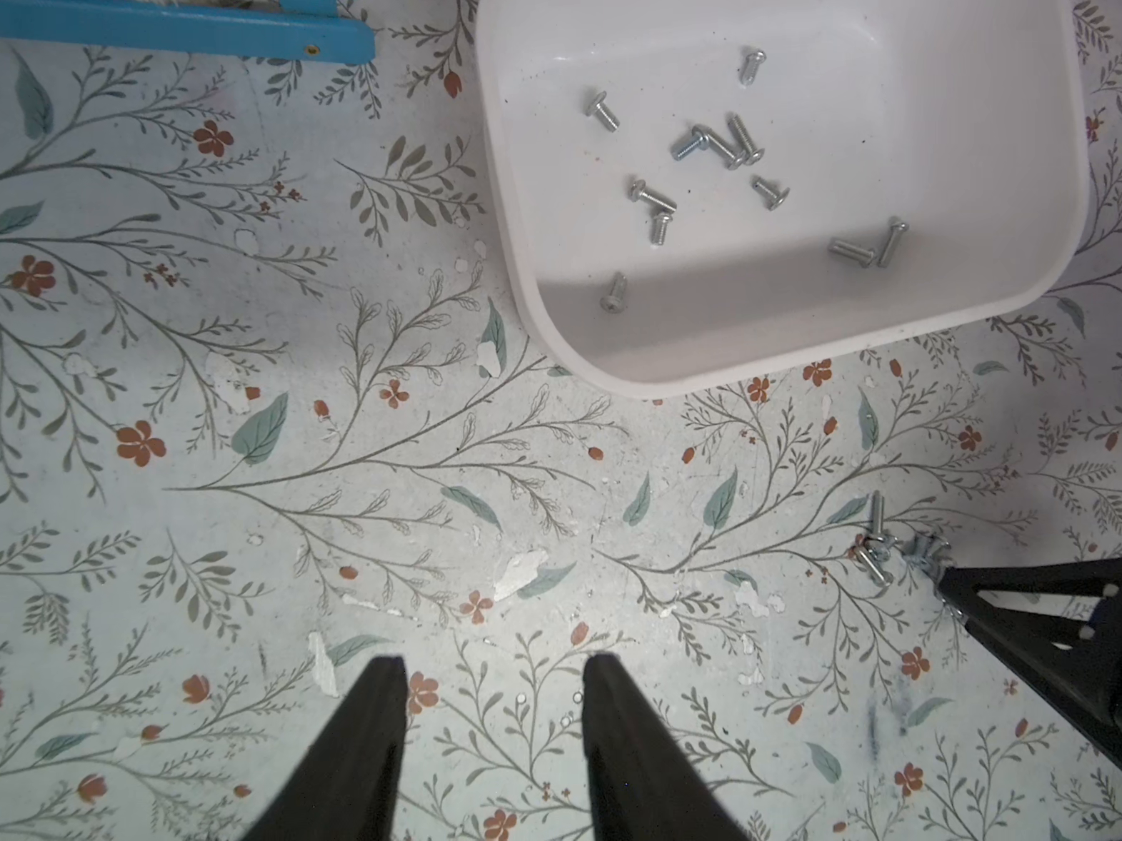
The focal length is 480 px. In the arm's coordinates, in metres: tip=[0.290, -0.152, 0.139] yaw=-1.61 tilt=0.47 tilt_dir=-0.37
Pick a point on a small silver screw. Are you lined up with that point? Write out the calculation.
Small silver screw: pixel (600, 111)
Spot straight below the gripper: (462, 515)
Error right in the picture ≈ 0.067 m
Error up in the picture ≈ 0.179 m
Picture right, in the arm's axes = (cos(yaw), sin(yaw)) = (cos(-1.61), sin(-1.61)) = (-0.039, -0.999)
Picture up, in the arm's axes = (-sin(yaw), cos(yaw)) = (0.999, -0.039)
Move = error right · picture right + error up · picture up = 0.067 · (-0.039, -0.999) + 0.179 · (0.999, -0.039) = (0.176, -0.074) m
Target = tip + move = (0.290, -0.152) + (0.176, -0.074) = (0.466, -0.226) m
Length of the move = √(0.176² + (-0.074)²) = 0.191 m
Lined up (within 0.02 m)? 0.191 ≥ 0.02, so no
